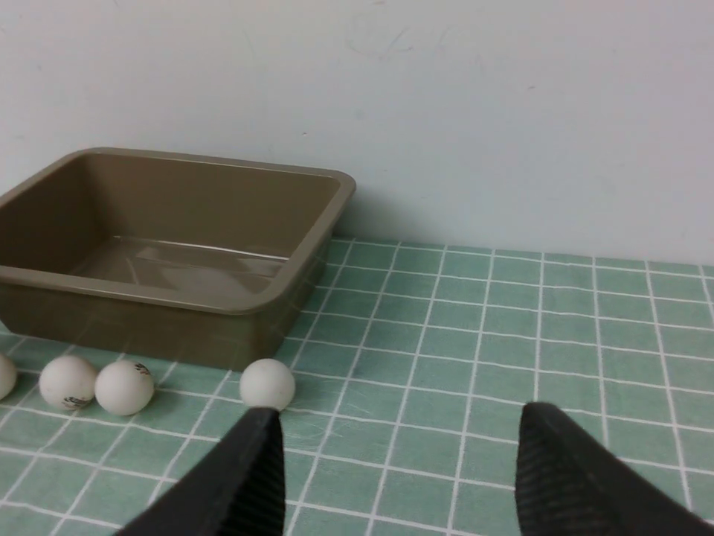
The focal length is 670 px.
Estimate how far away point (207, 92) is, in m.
0.66
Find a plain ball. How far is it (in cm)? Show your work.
Position in the image: (268, 388)
Opposite edges: (239, 380), (295, 387)
Size in pixels = sqrt((295 - 239)**2 + (387 - 380)**2) = 56 px
Actual size ~ 4.0 cm
Distance from the camera = focal length * actual size / size in pixels = 670 * 4.0 / 56 = 47.9 cm
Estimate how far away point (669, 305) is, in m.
0.59
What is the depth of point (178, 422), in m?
0.50
